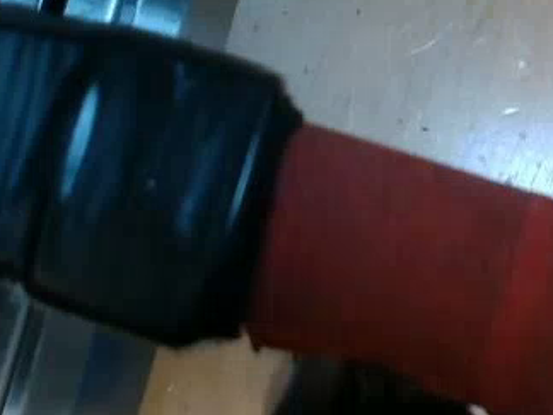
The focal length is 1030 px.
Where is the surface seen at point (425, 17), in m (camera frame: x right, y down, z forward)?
(0.042, -0.054, 0.290)

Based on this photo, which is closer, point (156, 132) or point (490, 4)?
point (156, 132)

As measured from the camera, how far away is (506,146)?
28.6cm

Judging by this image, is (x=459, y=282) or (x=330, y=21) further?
(x=330, y=21)

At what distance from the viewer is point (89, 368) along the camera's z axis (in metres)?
0.244

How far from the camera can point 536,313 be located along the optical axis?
0.090 m

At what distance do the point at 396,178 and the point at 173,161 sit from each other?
20mm

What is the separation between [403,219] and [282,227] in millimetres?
11

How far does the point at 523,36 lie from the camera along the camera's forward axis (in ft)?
0.945

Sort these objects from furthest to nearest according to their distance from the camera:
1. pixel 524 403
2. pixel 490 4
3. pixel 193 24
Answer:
pixel 490 4, pixel 193 24, pixel 524 403

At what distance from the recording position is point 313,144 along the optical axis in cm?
9.5

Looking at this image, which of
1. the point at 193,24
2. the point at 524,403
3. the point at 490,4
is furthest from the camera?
the point at 490,4

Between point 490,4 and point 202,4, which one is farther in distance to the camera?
point 490,4

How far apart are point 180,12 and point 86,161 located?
0.150 m

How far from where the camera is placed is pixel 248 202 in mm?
94

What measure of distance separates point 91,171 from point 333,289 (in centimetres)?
2.5

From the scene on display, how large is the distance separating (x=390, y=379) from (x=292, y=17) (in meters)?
0.207

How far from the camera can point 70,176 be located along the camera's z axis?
3.81 inches

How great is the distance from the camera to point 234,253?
9.3 cm

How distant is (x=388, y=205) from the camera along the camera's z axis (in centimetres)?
9.3

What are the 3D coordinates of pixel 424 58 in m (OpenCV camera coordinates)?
(0.042, -0.042, 0.289)

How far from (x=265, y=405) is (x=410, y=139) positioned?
0.084 metres

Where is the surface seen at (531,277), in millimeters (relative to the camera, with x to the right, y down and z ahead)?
(23, 6, 90)
